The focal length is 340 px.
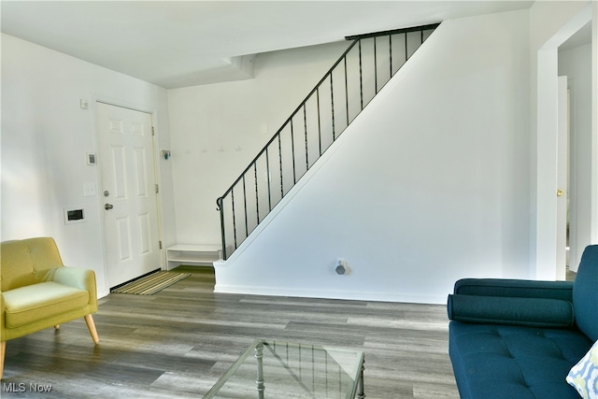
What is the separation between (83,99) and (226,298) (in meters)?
2.53

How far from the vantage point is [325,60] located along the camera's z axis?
4055mm

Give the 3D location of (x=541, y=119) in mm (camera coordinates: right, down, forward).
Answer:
(1953, -647, 2715)

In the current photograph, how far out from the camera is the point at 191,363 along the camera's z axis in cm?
228

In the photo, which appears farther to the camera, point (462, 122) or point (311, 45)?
point (311, 45)

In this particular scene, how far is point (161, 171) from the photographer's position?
456 centimetres

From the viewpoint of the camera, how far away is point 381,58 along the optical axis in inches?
151

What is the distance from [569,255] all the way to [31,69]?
5.94m

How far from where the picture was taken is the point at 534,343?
1.51 meters

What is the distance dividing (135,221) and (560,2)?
456cm

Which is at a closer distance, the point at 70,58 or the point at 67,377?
the point at 67,377

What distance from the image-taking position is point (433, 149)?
305 cm

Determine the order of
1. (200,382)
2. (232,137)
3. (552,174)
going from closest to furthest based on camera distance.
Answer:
(200,382)
(552,174)
(232,137)

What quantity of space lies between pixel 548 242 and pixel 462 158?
96cm

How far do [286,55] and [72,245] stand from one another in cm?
319

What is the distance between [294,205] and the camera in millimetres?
3436

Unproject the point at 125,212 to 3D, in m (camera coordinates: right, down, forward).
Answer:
(-2.09, 0.16, 4.05)

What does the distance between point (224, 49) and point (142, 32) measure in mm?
778

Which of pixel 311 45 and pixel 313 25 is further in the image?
pixel 311 45

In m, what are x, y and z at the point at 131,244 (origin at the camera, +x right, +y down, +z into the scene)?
(-2.06, 0.55, 4.14)

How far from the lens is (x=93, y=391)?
2.01 m

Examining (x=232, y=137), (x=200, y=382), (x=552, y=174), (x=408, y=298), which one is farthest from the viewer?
(x=232, y=137)

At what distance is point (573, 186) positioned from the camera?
12.6ft
